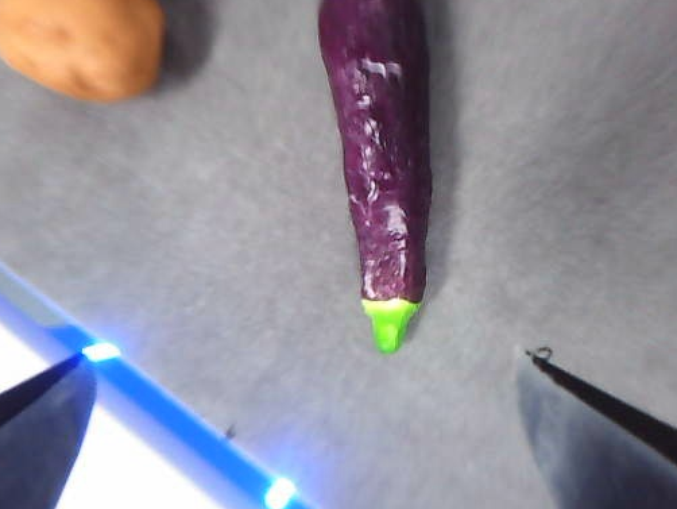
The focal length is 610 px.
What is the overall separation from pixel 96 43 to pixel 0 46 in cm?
5.9

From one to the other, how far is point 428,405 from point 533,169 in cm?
11.7

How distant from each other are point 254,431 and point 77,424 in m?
0.209

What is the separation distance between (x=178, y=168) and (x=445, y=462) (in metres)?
0.196

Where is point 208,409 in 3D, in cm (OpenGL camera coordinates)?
(-6.9, -8.2, -31.9)

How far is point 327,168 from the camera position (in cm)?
29.3

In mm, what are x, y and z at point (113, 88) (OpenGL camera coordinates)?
(-104, 77, -277)

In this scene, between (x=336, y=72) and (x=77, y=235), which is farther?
(x=77, y=235)

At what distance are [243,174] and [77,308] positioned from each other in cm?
12.6

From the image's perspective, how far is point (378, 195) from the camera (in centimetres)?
25.3

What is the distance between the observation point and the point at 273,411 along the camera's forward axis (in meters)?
0.309

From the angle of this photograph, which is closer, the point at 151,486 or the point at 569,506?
the point at 569,506

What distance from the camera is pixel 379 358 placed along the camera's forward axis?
29.2cm

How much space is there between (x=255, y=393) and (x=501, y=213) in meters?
0.150

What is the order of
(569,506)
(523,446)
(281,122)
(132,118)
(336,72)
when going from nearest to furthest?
(569,506), (336,72), (523,446), (281,122), (132,118)

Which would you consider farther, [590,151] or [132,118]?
[132,118]

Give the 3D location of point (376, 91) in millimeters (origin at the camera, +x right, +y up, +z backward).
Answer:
(15, 66, -246)

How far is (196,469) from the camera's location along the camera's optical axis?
32.4 cm

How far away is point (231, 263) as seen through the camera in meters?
0.310

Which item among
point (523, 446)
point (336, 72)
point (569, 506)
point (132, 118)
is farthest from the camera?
point (132, 118)

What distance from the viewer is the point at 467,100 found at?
0.273 metres

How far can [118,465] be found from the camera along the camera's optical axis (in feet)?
1.104

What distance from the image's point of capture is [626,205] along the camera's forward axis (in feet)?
0.847
